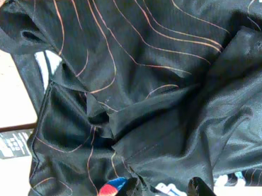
- How far forward of the tool tip is the jersey at column 221, row 86, along the tool axis in mm? Number only.
= 86
- how far sideways is the jersey at column 221, row 86 from the tool tip
Use mm. Number only. Positive means left.
= -41
- In the gripper frame, how far must I translate up or down so I'm aligned with the jersey at column 221, row 86 in mm? Number only. Use signs: + is up.
= +13
